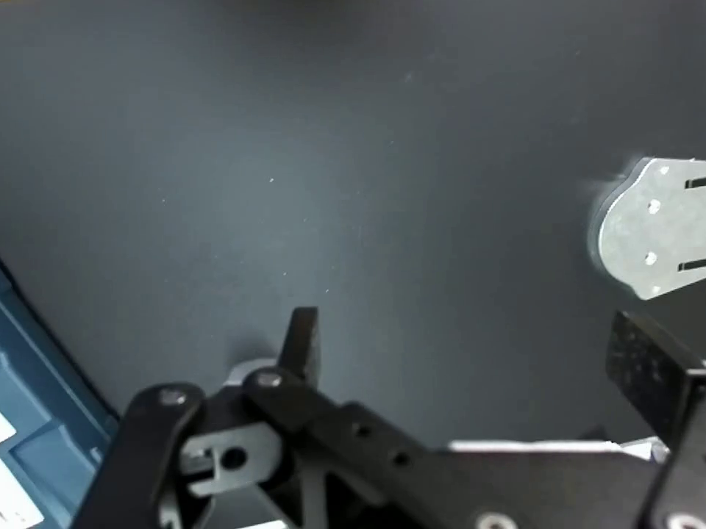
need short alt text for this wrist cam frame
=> A black gripper over a dark, mostly bare surface, with a metal part at the right and a blue object at the lower left.
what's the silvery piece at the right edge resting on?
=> a dark grey surface
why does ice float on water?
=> Water expands as it freezes, so ice is less dense than liquid water.
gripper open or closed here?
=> open
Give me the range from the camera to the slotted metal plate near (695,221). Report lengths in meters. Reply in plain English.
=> Around 0.68 meters.
